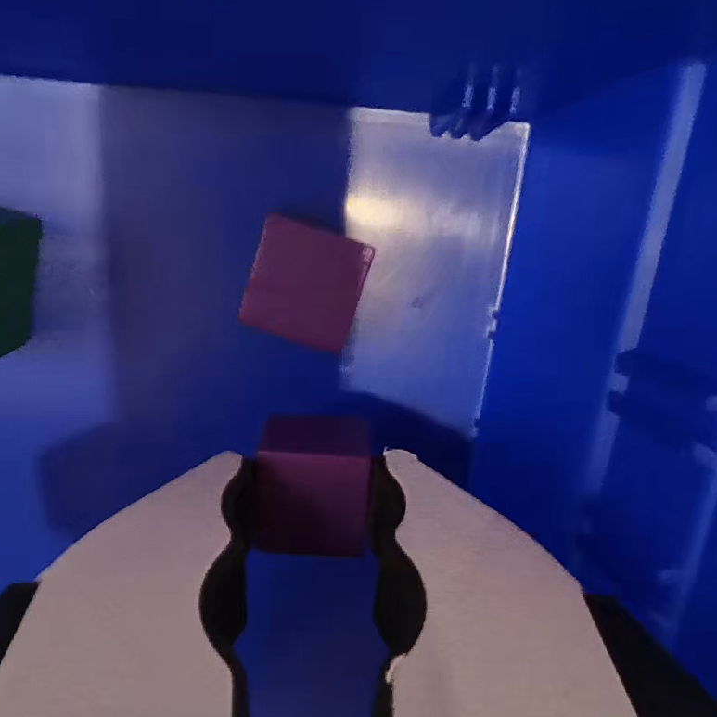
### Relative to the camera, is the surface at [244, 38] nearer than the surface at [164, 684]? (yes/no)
no

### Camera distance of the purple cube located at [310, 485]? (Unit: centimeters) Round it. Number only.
13

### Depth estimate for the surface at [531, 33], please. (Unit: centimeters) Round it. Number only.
11

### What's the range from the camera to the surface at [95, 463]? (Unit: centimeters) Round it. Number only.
16

